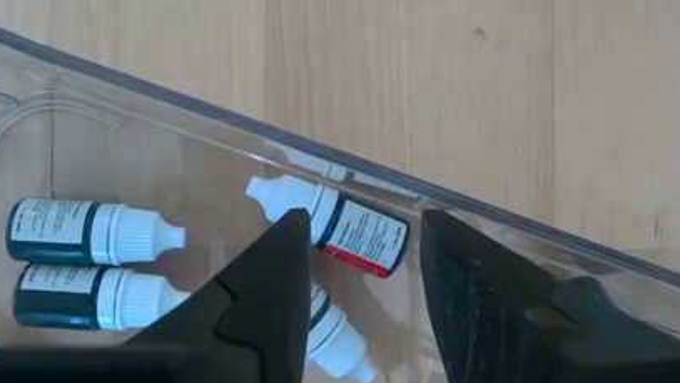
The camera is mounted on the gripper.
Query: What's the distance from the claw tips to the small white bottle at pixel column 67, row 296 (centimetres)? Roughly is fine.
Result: About 9 cm.
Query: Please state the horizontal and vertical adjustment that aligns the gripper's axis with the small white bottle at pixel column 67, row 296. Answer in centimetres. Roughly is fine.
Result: Left: 8 cm, down: 3 cm.
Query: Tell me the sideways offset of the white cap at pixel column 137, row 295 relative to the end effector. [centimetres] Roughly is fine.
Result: Left: 6 cm.
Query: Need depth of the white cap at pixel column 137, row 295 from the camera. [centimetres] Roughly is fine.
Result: About 15 cm.
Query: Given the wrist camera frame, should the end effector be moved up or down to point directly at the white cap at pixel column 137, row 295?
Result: Down.
